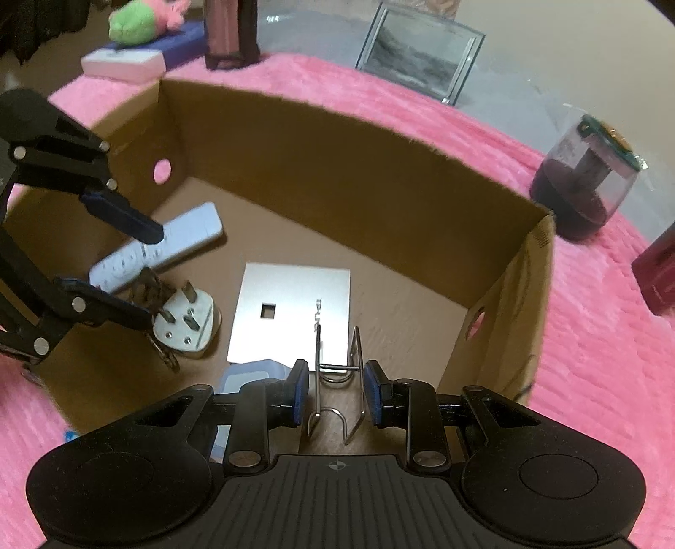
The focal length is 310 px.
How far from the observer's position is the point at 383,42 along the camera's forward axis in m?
0.470

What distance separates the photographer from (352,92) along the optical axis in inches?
16.90

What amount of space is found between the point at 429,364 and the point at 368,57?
0.583m

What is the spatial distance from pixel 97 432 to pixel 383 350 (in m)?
0.207

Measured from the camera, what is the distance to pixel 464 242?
0.201m

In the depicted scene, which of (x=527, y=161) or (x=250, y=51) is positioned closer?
(x=527, y=161)

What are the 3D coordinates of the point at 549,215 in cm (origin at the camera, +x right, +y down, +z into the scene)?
(12.1, -4.4, 14.7)

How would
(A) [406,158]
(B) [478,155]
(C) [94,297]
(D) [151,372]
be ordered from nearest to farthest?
(C) [94,297] → (A) [406,158] → (D) [151,372] → (B) [478,155]

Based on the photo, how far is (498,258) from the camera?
193 millimetres

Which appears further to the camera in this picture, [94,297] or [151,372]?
[151,372]

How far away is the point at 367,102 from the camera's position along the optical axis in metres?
0.415

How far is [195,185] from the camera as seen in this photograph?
307 millimetres

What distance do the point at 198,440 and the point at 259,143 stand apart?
0.720 feet

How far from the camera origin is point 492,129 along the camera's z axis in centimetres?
43.8

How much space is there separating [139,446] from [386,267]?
24.0 centimetres

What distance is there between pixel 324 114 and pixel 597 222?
0.372m

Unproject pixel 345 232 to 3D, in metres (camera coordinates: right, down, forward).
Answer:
(0.008, -0.050, 0.262)

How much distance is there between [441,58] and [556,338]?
51.5 cm

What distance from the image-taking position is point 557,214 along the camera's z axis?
1.077 feet

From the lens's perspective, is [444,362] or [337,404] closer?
[337,404]

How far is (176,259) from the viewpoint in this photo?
0.835ft

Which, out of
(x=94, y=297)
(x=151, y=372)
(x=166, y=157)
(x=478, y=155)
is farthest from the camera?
(x=478, y=155)

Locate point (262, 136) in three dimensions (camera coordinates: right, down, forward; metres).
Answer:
(-0.055, -0.118, 0.215)
